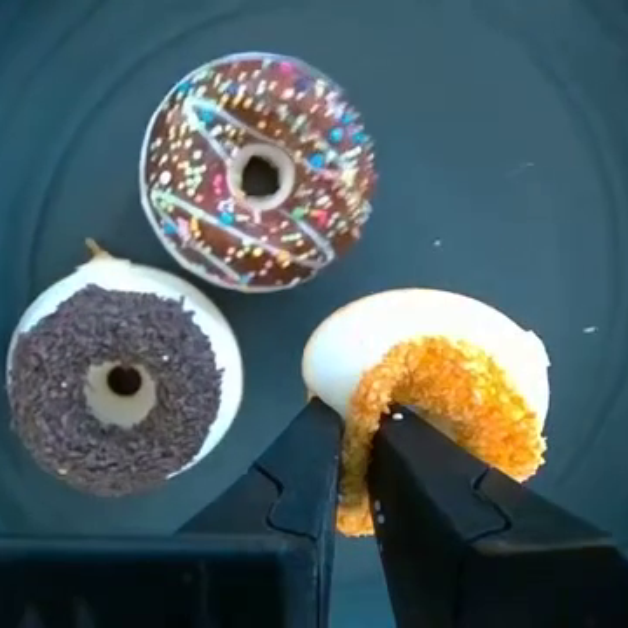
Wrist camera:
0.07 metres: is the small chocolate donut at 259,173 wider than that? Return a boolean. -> false
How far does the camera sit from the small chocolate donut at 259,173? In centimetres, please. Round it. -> approx. 12 centimetres
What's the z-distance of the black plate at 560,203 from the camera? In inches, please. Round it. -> approx. 6 inches
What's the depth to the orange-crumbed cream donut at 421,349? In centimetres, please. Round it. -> approx. 9 centimetres
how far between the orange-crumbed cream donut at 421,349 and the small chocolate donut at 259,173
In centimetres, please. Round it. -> approx. 5 centimetres
